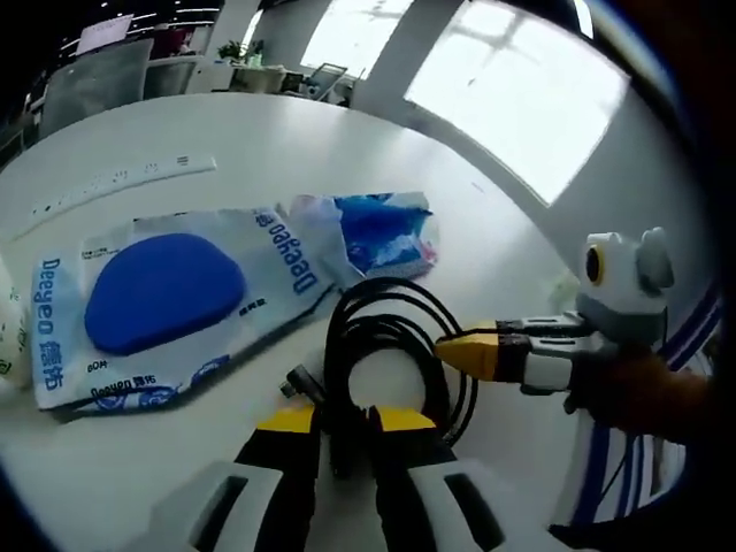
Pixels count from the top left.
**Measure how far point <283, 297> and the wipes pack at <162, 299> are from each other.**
3.2 in.

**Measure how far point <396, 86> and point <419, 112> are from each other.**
14.7 in.

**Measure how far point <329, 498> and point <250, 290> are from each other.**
5.3 in.

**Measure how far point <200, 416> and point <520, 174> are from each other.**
87.7 in.

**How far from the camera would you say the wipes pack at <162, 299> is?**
4.3 in.

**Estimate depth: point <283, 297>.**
6.1 in.

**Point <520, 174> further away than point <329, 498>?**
Yes.

